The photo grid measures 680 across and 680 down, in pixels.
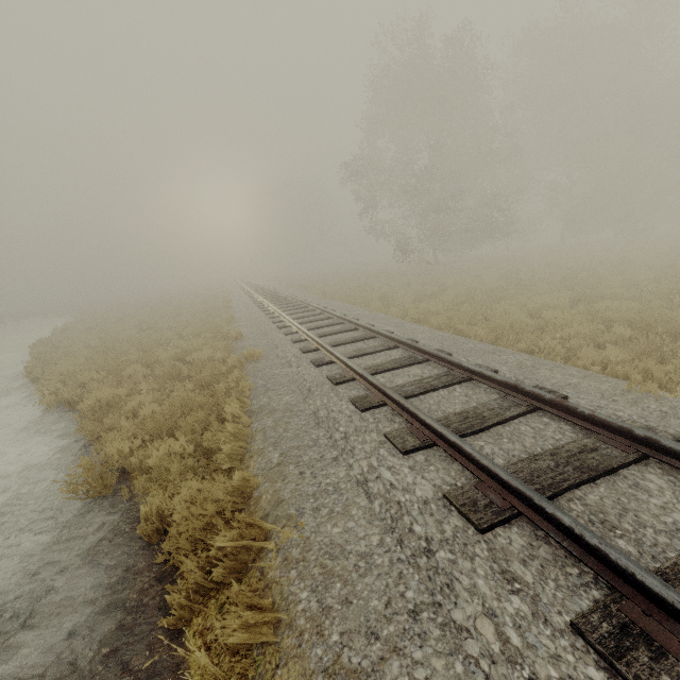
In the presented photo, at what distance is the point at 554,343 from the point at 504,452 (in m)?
4.82

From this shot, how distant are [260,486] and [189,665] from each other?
64.2 inches

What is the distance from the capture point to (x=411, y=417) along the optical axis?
175 inches

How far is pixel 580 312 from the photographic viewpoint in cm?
934

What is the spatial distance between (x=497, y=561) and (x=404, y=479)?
1121mm

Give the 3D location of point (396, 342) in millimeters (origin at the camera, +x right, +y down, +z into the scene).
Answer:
(1319, 62, 7887)

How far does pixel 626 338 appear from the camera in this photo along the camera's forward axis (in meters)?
7.43

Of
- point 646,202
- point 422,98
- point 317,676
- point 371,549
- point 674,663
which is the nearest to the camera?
point 674,663

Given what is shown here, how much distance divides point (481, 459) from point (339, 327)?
25.4 ft

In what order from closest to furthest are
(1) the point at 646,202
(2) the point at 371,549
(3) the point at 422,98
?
(2) the point at 371,549
(3) the point at 422,98
(1) the point at 646,202

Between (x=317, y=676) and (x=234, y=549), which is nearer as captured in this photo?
(x=317, y=676)

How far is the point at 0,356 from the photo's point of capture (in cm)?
1941

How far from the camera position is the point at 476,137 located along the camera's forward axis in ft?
86.0

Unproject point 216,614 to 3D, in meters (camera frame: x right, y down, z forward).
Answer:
(-1.10, 2.44, 3.02)

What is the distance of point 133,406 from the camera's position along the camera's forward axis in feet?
25.1

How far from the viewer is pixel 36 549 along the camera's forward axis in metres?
4.29

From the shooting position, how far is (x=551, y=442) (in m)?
3.70

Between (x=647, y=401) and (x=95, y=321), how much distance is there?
92.2ft

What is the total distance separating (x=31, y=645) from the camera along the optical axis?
10.3 ft

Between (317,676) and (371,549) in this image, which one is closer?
(317,676)

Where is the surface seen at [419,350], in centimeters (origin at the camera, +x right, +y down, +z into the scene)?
(163, 21, 700)

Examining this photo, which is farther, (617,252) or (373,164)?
(373,164)

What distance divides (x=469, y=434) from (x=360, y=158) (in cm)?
2908
